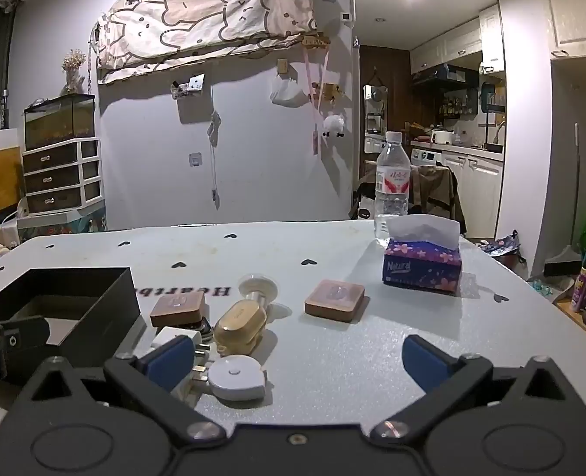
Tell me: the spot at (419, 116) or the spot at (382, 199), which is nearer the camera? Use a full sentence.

Comparing the spot at (419, 116) and the spot at (382, 199), the smaller distance from the camera belongs to the spot at (382, 199).

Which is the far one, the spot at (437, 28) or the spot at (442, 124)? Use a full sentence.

Between the spot at (437, 28) and the spot at (442, 124), the greater distance from the camera belongs to the spot at (442, 124).

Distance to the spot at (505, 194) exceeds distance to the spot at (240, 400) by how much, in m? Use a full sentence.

The additional distance from the camera to the spot at (505, 194), beyond the spot at (240, 400), is 1.40 metres.

